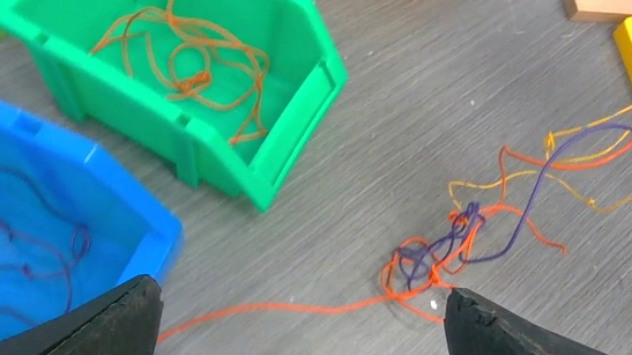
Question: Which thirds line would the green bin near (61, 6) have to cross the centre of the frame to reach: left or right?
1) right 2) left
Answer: 1

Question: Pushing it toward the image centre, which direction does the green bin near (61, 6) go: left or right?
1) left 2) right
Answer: 2

